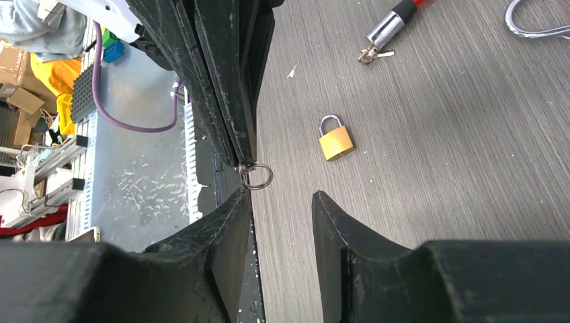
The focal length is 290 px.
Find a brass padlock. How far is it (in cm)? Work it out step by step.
Location: (337, 146)
Endpoints: (319, 142), (347, 131)
Size in the image = √((347 - 319)² + (142 - 131)²) = 30 px
Real size ≈ 3.6 cm
Depth = focal length · real size / size in the image = 290 · 3.6 / 30 = 34.8 cm
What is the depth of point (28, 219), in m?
0.82
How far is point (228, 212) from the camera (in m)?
0.11
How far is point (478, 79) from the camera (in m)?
0.29
